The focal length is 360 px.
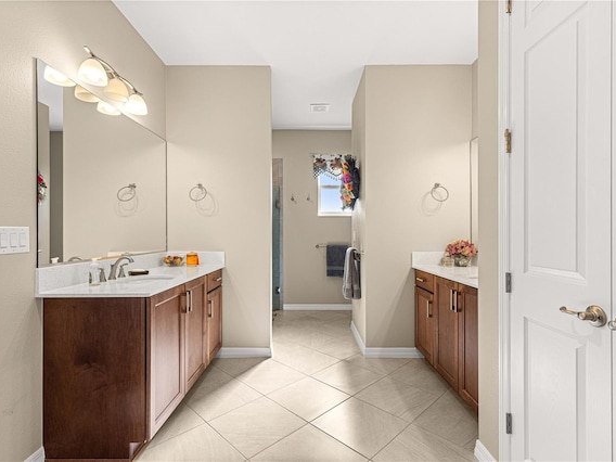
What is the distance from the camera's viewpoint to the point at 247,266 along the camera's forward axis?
11.0ft

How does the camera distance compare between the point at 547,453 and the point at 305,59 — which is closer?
the point at 547,453

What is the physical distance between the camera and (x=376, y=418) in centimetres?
222

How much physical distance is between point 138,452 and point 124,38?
9.05 ft

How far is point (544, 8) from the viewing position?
1.30m

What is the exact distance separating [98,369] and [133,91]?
197 centimetres

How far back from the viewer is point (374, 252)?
3354 millimetres

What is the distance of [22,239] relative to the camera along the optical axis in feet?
5.48

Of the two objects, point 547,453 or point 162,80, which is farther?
point 162,80

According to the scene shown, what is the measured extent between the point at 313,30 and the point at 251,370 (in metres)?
2.81

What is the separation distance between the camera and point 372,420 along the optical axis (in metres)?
2.19

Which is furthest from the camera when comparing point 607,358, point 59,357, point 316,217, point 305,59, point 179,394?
point 316,217

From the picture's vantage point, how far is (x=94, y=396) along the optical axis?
177 cm

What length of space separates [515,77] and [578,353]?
1.09 m

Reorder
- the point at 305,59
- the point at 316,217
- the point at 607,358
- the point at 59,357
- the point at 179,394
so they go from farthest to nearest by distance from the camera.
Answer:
the point at 316,217, the point at 305,59, the point at 179,394, the point at 59,357, the point at 607,358

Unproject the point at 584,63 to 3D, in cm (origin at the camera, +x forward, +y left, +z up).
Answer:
(112, -87, 53)

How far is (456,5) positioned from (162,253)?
307 cm

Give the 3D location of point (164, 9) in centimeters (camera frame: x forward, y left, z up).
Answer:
(256, 103, 159)

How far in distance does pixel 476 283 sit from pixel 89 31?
113 inches

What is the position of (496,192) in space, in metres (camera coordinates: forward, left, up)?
(1.62, -0.86, 0.18)

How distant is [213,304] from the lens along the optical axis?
3016 millimetres

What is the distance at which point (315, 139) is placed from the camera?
543 centimetres
